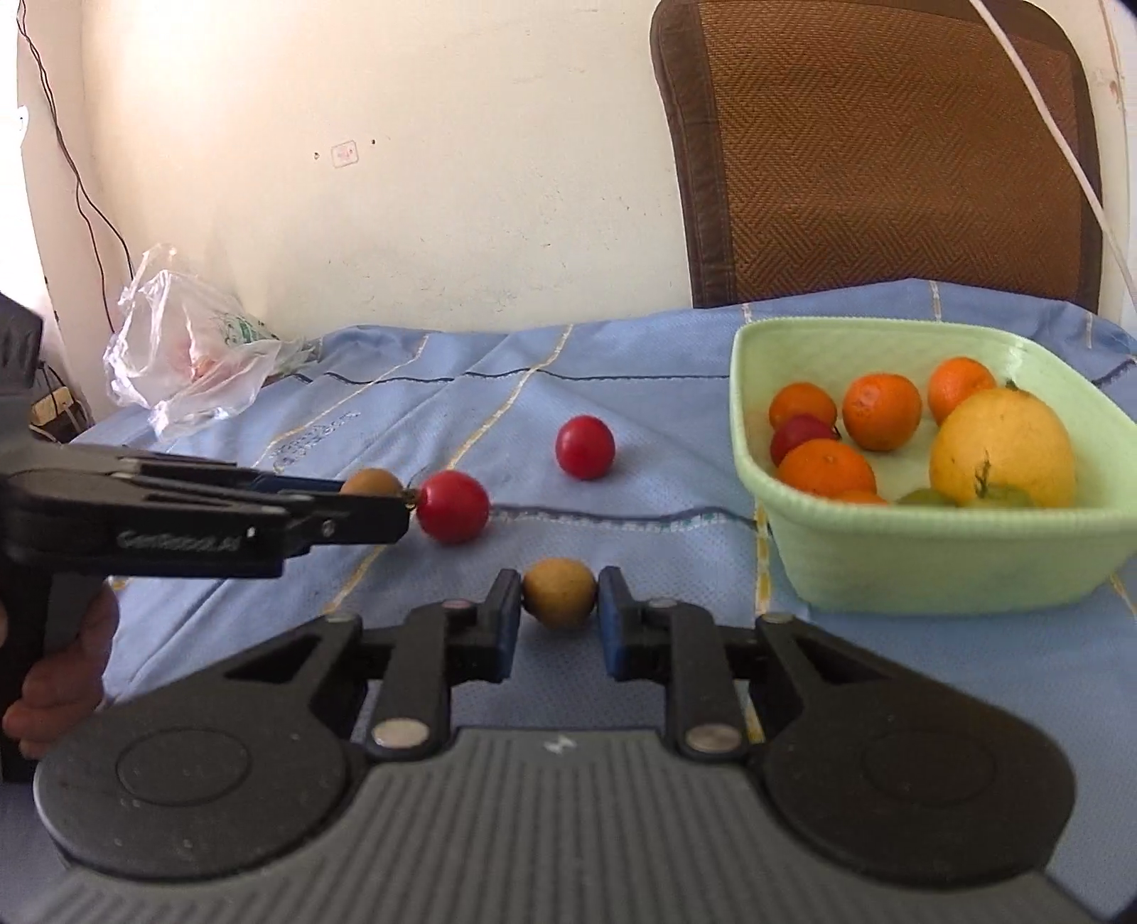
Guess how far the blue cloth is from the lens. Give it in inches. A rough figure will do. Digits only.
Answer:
15
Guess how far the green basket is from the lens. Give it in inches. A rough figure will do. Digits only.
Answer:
5
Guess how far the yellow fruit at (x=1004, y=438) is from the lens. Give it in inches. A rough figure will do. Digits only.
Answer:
5
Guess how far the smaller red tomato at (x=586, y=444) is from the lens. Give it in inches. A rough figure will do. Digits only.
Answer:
9
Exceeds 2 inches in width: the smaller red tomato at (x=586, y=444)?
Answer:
no
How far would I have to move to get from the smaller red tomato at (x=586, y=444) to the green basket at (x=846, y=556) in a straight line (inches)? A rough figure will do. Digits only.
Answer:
5
